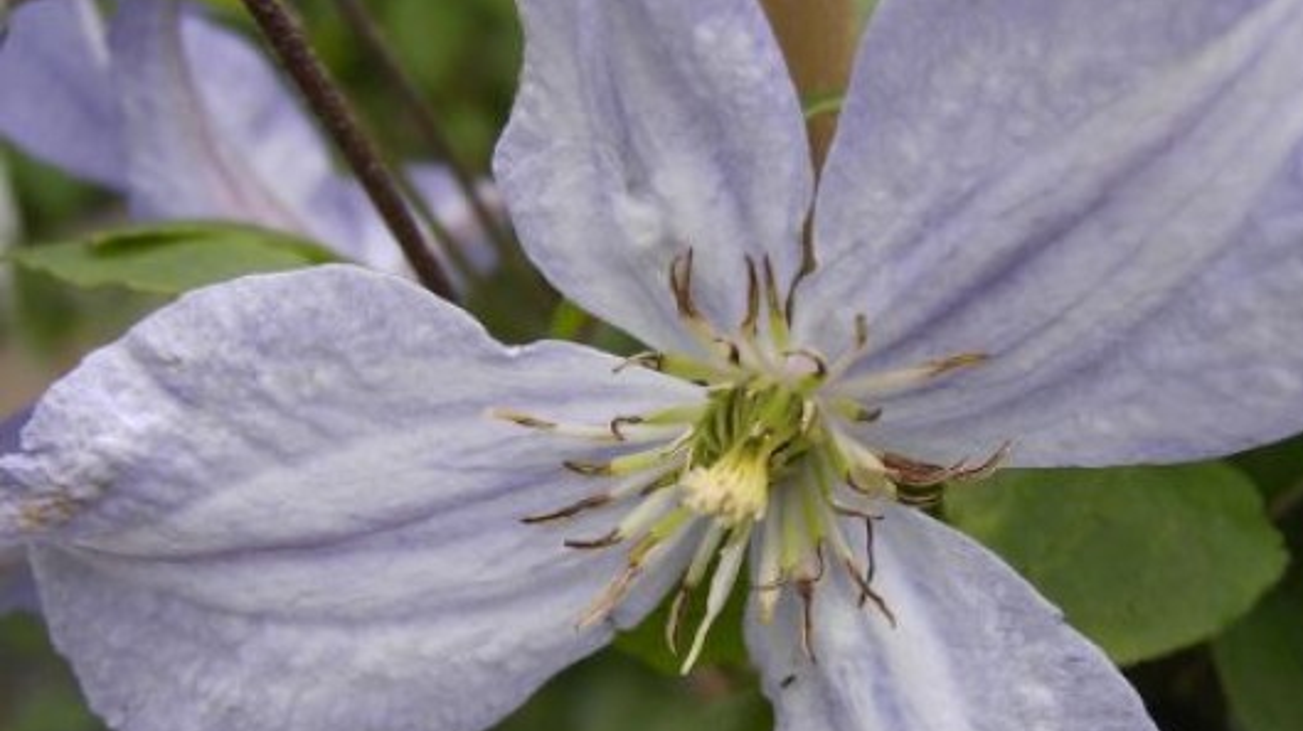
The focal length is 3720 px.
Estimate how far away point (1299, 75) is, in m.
0.223
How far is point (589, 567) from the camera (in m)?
0.256
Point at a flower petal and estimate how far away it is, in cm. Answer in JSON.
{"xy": [639, 13], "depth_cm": 23.5}
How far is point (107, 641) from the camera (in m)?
0.243
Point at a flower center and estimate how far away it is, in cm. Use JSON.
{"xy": [745, 473], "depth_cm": 25.2}
